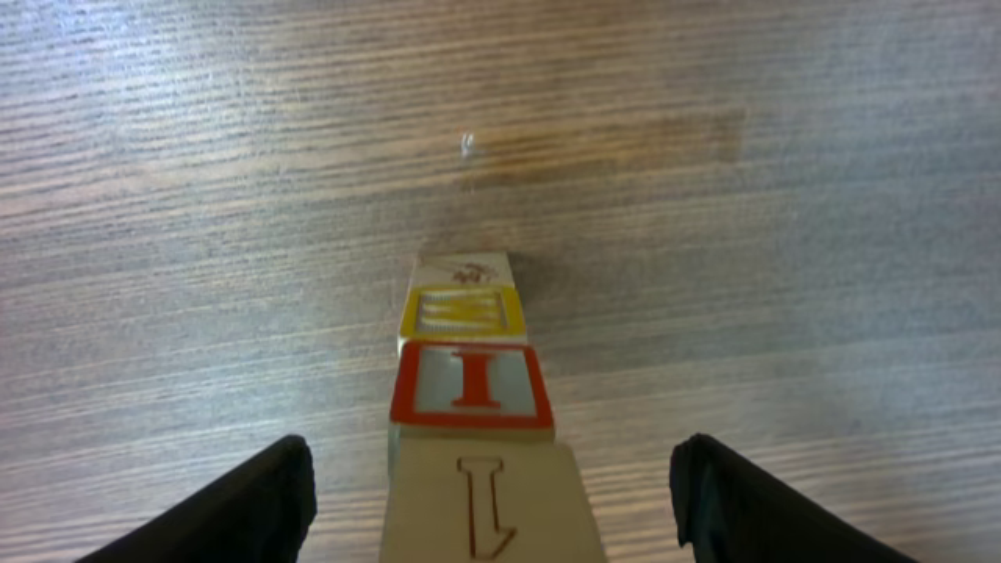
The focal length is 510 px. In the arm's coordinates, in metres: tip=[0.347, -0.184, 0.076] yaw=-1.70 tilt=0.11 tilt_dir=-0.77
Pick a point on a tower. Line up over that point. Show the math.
Tower: pixel (468, 385)
Going straight down, the gripper lands at: (485, 288)
Gap right in the picture ≈ -0.005 m
Gap up in the picture ≈ 0.013 m (measured in the arm's xy plane; from this camera angle, the point appears below the landing spot)
Picture right, in the arm's axes = (cos(yaw), sin(yaw)) = (cos(-1.70), sin(-1.70)) = (-0.129, -0.992)
Picture up, in the arm's axes = (-sin(yaw), cos(yaw)) = (0.992, -0.129)
Move = gap right × picture right + gap up × picture up = -0.005 × (-0.129, -0.992) + 0.013 × (0.992, -0.129) = (0.014, 0.003) m
New position = tip + move = (0.347, -0.184) + (0.014, 0.003) = (0.361, -0.181) m
Length of the move = √(0.014² + 0.003²) = 0.014 m
Lined up before the move (within 0.02 m)? 0.014 < 0.02, so yes
